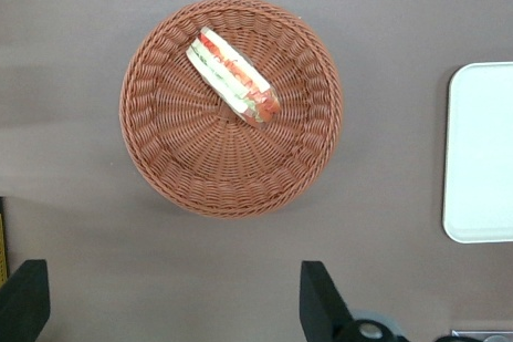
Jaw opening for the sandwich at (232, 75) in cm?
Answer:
5.0 cm
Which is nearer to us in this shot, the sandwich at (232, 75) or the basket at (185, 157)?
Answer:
the sandwich
